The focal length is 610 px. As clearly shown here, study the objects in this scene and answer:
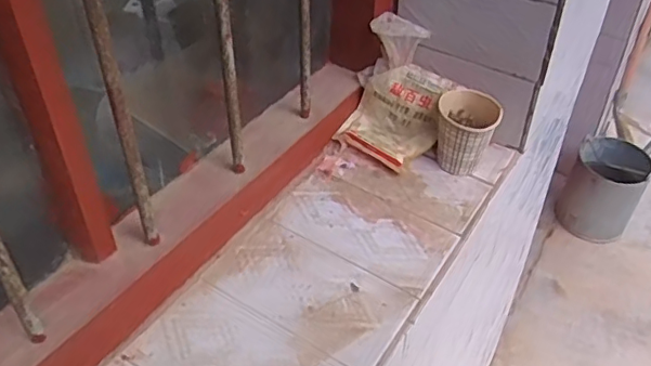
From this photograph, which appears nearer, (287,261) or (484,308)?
(287,261)

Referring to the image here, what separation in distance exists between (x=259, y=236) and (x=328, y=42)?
0.264 meters

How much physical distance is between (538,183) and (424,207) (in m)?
0.467

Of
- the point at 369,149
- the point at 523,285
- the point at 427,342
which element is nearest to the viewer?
the point at 369,149

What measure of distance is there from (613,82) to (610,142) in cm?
19.1

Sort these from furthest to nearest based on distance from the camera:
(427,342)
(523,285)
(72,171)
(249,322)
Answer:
(523,285), (427,342), (249,322), (72,171)

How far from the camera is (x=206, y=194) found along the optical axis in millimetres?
614

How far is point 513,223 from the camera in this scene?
1040mm

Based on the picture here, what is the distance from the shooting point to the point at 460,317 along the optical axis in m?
1.089

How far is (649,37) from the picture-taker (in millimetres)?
2487

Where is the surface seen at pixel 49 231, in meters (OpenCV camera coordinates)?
(-0.225, 0.039, 0.516)

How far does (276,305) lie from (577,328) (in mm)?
1375

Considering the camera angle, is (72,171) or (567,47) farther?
(567,47)

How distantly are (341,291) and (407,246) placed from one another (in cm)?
9.2

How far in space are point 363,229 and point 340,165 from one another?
0.323ft

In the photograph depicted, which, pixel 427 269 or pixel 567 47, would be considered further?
pixel 567 47

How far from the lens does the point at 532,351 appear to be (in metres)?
1.618

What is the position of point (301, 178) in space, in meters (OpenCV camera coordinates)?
(-0.027, -0.006, 0.700)

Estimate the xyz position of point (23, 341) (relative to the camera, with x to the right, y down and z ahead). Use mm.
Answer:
(-227, 119, 481)

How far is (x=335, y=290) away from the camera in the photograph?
0.585m

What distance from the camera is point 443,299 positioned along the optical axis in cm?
106.1

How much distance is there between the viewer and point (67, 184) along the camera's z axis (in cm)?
47.6

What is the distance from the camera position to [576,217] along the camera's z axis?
6.148 feet
